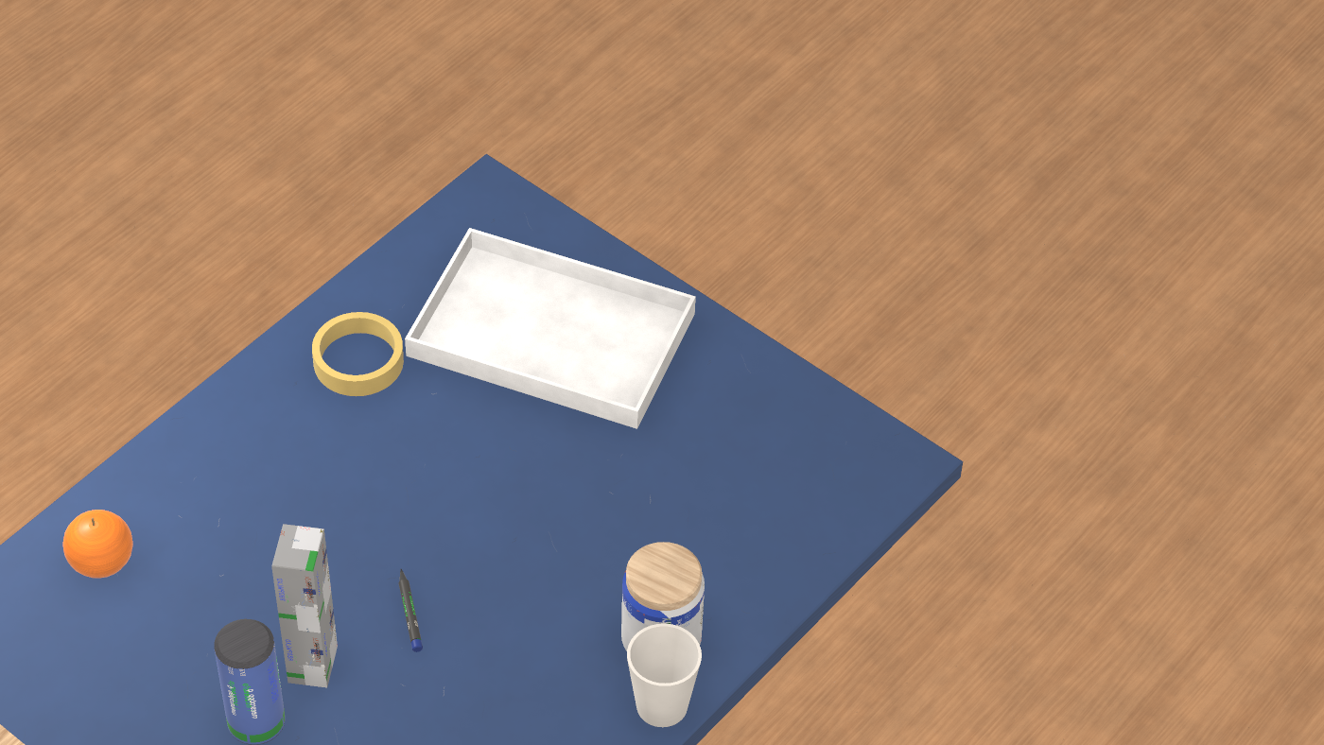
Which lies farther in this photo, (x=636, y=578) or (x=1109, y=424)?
(x=1109, y=424)

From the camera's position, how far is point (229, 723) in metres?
2.62

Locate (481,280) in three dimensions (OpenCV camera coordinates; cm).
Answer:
(-18.8, -9.6, 299.5)

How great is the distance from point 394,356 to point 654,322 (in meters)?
0.27

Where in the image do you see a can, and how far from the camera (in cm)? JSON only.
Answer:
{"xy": [250, 681], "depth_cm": 254.7}

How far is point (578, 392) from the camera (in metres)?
2.87

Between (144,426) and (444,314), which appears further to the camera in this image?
(144,426)

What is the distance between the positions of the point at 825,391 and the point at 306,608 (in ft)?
2.04

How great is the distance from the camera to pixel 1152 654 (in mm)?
3607

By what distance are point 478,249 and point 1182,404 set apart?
4.080 ft

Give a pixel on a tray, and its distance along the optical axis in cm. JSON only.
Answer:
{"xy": [551, 327], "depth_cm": 295.6}

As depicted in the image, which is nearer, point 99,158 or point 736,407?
point 736,407

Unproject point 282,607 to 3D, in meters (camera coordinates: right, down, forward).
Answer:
(-0.341, 0.211, 2.579)

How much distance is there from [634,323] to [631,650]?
1.524ft

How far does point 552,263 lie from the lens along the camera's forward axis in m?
2.99

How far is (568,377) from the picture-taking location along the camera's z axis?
2914 mm

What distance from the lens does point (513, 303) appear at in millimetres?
2976

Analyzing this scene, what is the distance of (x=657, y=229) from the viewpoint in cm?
404.7

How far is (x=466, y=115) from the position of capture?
13.715 ft
